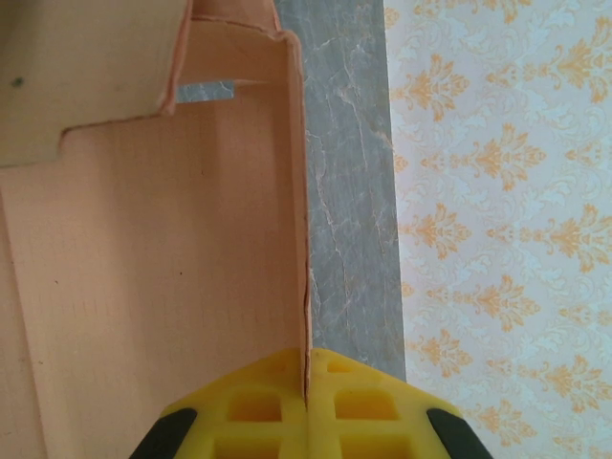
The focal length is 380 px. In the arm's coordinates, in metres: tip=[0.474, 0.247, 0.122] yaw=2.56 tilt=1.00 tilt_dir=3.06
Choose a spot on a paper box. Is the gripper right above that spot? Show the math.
Paper box: at (163, 249)
Spot straight below the gripper: (194, 331)
Error right in the picture ≈ -0.007 m
Error up in the picture ≈ 0.027 m
Picture right, in the arm's axes = (cos(yaw), sin(yaw)) = (cos(2.56), sin(2.56)) = (-0.836, 0.549)
Picture up, in the arm's axes = (-sin(yaw), cos(yaw)) = (-0.549, -0.836)
Move = error right × picture right + error up × picture up = -0.007 × (-0.836, 0.549) + 0.027 × (-0.549, -0.836) = (-0.009, -0.026) m
Target = tip + move = (0.474, 0.247) + (-0.009, -0.026) = (0.465, 0.221) m
Length of the move = √((-0.009)² + (-0.026)²) = 0.028 m
Lined up (within 0.02 m)? 0.028 ≥ 0.02, so no
